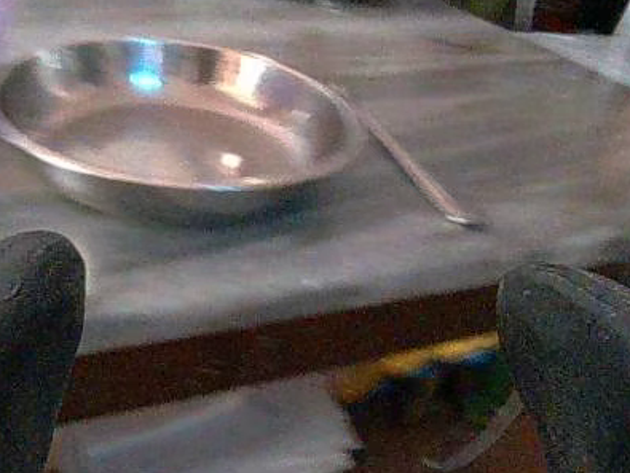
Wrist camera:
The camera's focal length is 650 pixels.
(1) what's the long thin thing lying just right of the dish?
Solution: it's a slim, shiny metal utensil handle, though the other end is hard to make out.
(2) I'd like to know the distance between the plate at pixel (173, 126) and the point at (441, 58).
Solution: It comes to 282 mm.
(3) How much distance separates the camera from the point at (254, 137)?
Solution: The camera is 315 mm from the point at (254, 137).
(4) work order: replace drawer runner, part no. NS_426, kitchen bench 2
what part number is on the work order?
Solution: NS_426
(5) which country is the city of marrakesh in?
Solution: morocco
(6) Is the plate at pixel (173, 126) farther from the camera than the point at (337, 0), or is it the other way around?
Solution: The point at (337, 0) is further away.
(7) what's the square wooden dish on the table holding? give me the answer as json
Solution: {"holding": "nothing", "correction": "the dish is round and shiny metal, not square and wooden"}
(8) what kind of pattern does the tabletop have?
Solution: it has soft, streaky bands in lighter and darker grey.
